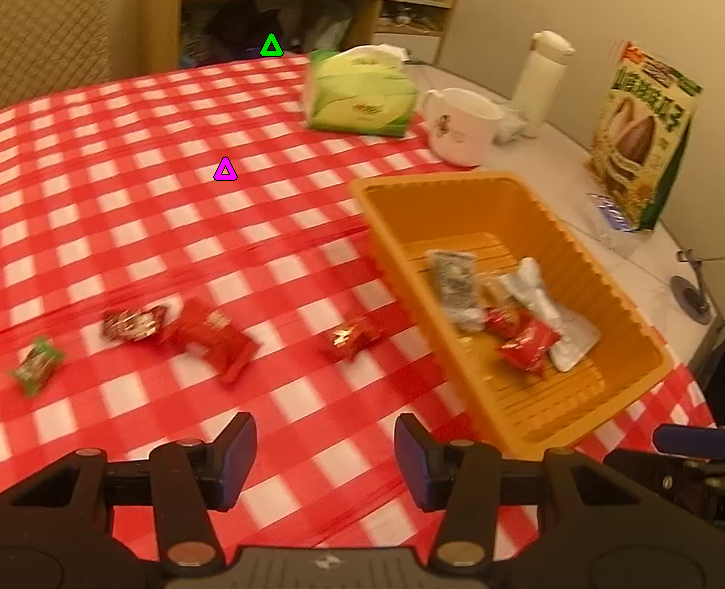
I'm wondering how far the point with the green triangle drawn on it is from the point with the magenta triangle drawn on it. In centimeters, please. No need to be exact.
It comes to 105 centimeters.
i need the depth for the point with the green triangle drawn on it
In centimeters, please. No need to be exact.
The camera is 128 centimeters from the point with the green triangle drawn on it.
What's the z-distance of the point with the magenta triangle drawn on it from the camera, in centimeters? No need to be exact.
It's about 47 centimeters away.
